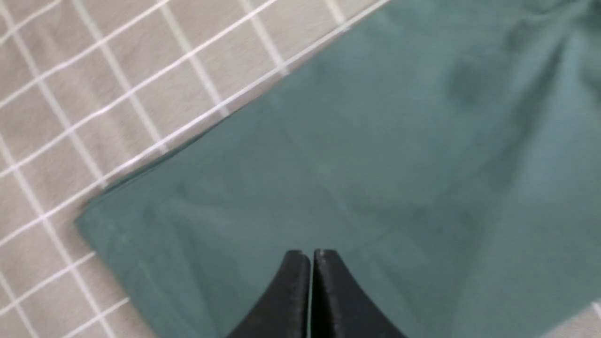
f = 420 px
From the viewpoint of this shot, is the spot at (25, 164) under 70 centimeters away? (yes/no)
Yes.

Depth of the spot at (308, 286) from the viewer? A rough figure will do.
10 centimeters or so.

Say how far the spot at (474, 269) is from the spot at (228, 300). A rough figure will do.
Estimated: 16 centimeters.

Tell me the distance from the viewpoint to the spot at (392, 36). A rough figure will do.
26 centimeters.

